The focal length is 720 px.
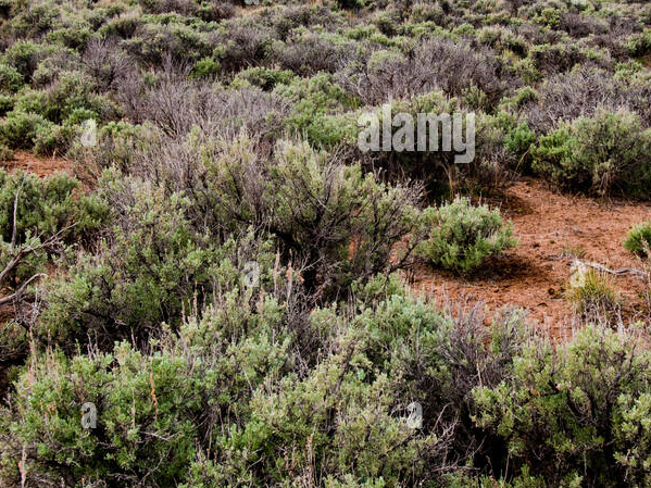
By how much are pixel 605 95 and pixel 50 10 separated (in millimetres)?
10975

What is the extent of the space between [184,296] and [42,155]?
468 centimetres

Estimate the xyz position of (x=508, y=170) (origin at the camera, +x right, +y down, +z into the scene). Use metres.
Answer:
(1.80, -0.72, 6.88)

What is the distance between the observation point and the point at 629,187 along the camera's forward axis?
6.43 metres

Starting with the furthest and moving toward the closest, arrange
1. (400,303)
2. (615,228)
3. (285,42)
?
(285,42) > (615,228) > (400,303)

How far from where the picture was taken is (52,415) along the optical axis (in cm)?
263

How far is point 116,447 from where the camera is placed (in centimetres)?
264

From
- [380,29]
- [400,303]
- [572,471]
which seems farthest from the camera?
[380,29]

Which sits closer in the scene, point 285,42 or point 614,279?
point 614,279

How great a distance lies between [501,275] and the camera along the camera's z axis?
493 centimetres

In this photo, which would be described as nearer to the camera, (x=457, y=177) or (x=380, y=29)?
(x=457, y=177)

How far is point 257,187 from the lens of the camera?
4.56 m

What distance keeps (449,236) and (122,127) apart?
3.86 m

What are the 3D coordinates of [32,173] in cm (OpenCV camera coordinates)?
(-262, -66, 690)

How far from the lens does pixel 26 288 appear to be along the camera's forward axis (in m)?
4.00

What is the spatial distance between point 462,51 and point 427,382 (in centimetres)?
733

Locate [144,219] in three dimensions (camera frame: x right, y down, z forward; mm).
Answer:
(-936, -142, 3956)

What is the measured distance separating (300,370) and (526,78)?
832 centimetres

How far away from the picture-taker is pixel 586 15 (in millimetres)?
15115

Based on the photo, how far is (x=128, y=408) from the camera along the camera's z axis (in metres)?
2.71

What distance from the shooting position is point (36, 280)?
449 cm

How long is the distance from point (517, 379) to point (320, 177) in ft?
6.36

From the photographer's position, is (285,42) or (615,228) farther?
(285,42)
